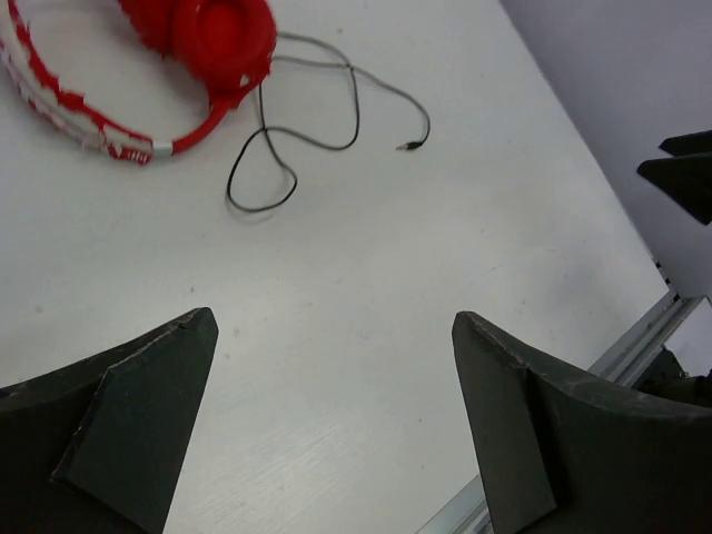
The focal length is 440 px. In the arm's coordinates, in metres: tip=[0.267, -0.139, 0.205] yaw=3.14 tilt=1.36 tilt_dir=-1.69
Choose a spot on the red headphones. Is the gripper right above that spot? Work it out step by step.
Red headphones: pixel (224, 39)
Going straight down, the gripper lands at: (209, 396)
Error right in the image ≈ -0.040 m (as if seen from straight overhead; perspective puts the point's pixel right of the landing spot)
Error up in the image ≈ 0.259 m
Image right, in the arm's axes = (cos(yaw), sin(yaw)) = (cos(3.14), sin(3.14)) = (-1.000, 0.002)
Image up, in the arm's axes = (-sin(yaw), cos(yaw)) = (-0.002, -1.000)
Move = error right × image right + error up × image up = -0.040 × (-1.000, 0.002) + 0.259 × (-0.002, -1.000) = (0.039, -0.259) m
New position = tip + move = (0.267, -0.139) + (0.039, -0.259) = (0.306, -0.398) m
Distance to move = √(0.039² + (-0.259)²) = 0.262 m
Lined up (within 0.02 m)? 0.262 ≥ 0.02, so no
